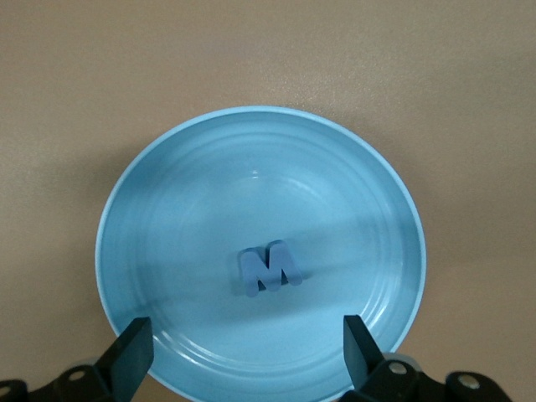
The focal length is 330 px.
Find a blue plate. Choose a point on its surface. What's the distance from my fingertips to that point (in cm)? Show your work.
Where the fingertips would meet: pixel (248, 320), depth ≈ 16.4 cm
Blue plate: pixel (167, 184), depth ≈ 19.7 cm
Forward = object depth − fingertip depth = 19.7 − 16.4 = 3.3 cm
Right of the fingertips ≈ -5.1 cm
Down from the fingertips ≈ -7.0 cm
Distance = √(forward² + right² + down²) = √(3.3² + (-5.1)² + (-7.0)²) = 9.3 cm
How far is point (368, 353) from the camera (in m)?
0.115
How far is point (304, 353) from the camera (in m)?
0.220
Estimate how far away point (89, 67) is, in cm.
19.3
